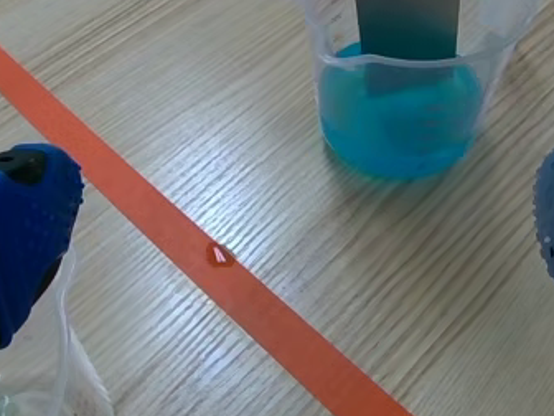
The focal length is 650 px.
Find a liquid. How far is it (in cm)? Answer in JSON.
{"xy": [404, 131], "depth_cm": 27.4}
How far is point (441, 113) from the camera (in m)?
0.266
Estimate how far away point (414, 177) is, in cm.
29.9
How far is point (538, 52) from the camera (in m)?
0.352
